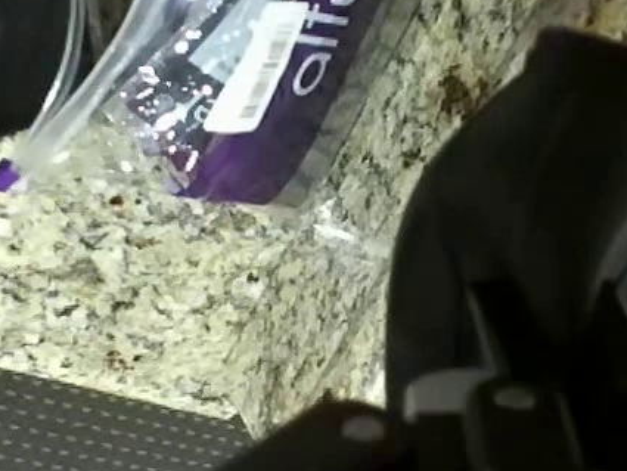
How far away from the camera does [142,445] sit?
163.1 cm

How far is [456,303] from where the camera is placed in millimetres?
160

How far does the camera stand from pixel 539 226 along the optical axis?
155mm

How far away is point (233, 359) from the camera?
1.657 ft

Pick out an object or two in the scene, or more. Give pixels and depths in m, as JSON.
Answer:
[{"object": "black pump", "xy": [531, 192], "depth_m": 0.158}]

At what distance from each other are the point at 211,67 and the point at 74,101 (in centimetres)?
4.8

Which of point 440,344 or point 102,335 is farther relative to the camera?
point 102,335

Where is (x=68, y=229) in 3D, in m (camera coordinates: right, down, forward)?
(-0.101, -0.002, 0.450)

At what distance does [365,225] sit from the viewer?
43.9cm

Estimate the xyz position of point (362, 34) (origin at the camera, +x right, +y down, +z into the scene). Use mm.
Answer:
(19, -76, 411)

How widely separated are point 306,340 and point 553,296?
0.31m

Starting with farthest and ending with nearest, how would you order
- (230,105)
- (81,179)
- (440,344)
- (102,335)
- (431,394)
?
(102,335), (81,179), (230,105), (440,344), (431,394)

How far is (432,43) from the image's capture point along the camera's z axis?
438 millimetres

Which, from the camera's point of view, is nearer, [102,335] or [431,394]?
[431,394]

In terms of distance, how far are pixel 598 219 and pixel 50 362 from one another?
0.36m

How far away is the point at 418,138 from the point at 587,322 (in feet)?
0.93

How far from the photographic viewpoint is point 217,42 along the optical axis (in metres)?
0.36

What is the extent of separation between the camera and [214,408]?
52.0 cm
